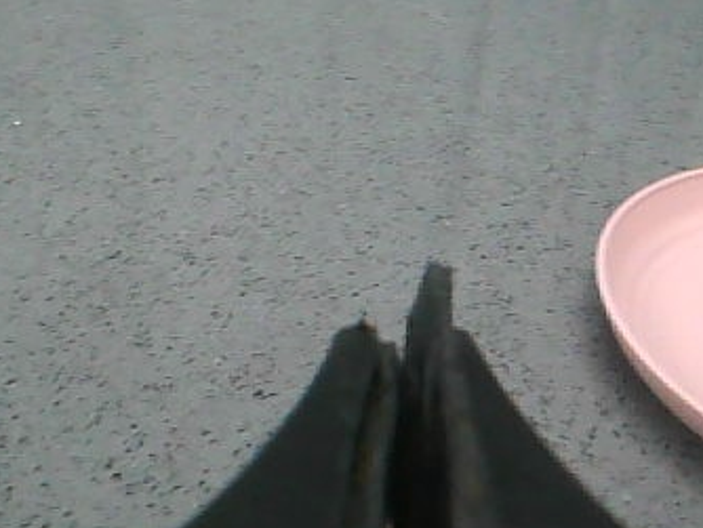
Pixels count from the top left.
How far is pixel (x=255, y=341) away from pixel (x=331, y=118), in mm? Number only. 177
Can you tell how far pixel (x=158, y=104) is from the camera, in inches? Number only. 20.1
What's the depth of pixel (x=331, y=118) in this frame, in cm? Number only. 50.5
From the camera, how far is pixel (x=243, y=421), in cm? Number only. 32.6
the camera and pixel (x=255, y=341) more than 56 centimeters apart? Nope
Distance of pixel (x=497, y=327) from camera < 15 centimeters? Nope
